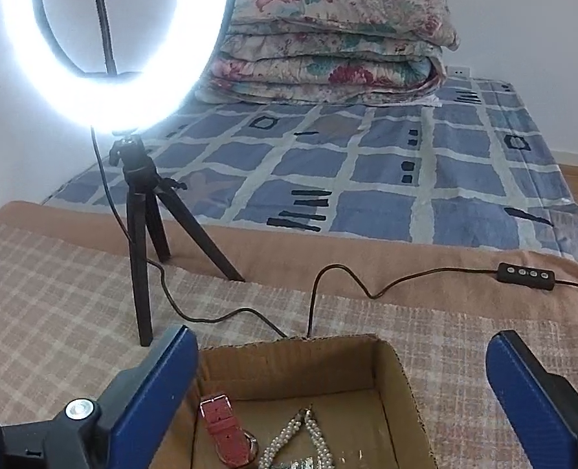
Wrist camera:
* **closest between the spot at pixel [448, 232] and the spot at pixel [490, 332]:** The spot at pixel [490, 332]
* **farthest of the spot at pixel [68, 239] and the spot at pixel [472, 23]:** The spot at pixel [472, 23]
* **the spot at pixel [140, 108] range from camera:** 29 centimetres
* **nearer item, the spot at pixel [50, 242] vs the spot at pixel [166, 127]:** The spot at pixel [50, 242]
